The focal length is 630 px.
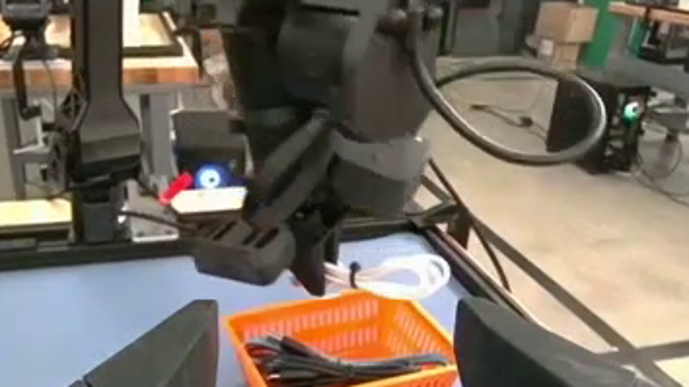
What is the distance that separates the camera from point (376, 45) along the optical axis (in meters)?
0.280

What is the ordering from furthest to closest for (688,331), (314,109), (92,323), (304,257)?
(688,331), (92,323), (304,257), (314,109)

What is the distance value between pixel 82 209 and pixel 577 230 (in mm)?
2367

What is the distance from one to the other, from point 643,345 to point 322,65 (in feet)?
6.344

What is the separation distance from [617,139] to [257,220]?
125.72 inches

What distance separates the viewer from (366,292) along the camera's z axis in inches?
20.42

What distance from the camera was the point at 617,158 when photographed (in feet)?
10.758

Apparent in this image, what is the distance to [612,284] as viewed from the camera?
227.2 centimetres

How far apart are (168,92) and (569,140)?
7.872 ft

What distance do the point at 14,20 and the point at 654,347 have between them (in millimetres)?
1928

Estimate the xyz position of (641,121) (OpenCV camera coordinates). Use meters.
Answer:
(1.416, -0.340, 3.222)

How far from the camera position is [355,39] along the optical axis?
0.282 meters

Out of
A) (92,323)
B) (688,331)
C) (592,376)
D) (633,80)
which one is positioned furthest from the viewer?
(633,80)

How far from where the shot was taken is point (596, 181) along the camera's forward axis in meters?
3.191

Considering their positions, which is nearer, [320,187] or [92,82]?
[320,187]

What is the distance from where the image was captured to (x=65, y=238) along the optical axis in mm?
680

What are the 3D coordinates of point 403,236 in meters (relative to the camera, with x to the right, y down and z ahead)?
(0.066, 0.049, 0.739)

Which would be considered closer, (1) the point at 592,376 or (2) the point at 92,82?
(1) the point at 592,376

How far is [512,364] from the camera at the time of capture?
87mm

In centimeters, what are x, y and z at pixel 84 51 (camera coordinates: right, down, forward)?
(-22.5, -12.3, 54.7)

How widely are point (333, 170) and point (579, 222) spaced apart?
2568 mm

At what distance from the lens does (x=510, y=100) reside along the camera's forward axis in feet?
14.182

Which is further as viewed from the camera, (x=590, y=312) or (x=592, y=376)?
(x=590, y=312)
